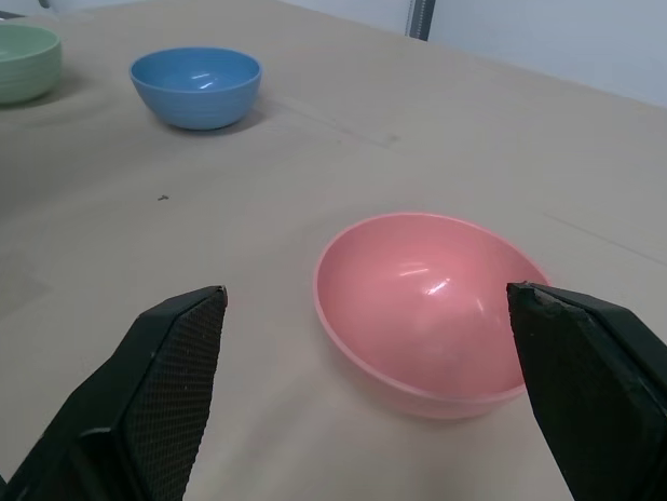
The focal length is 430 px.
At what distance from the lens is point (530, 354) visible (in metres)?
0.089

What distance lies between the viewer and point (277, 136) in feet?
1.462

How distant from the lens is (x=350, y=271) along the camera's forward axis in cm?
26.6

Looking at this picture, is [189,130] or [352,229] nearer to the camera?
[352,229]

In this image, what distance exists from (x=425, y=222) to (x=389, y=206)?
9.2 cm

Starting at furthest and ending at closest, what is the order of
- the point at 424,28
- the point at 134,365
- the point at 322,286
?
the point at 424,28, the point at 322,286, the point at 134,365

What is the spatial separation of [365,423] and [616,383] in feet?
0.583

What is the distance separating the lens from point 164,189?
1.185ft

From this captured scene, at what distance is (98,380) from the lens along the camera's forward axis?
62mm

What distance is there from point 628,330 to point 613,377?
1.0 centimetres

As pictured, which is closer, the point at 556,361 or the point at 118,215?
the point at 556,361

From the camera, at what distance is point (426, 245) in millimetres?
283

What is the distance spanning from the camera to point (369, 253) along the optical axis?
27.3 cm

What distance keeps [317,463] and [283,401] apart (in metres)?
0.038

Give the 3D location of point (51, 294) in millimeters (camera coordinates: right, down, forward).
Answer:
(-184, 28, 272)

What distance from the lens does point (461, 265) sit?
28.6 cm

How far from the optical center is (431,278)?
28.4 cm

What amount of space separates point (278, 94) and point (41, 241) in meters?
0.324

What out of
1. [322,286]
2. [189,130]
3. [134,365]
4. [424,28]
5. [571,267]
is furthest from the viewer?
[424,28]

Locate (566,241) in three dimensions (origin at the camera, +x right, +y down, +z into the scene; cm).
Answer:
(19.6, -0.8, 35.7)

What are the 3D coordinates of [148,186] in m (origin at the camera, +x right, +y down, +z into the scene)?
(-0.159, -0.055, 0.363)

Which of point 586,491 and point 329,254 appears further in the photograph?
point 329,254
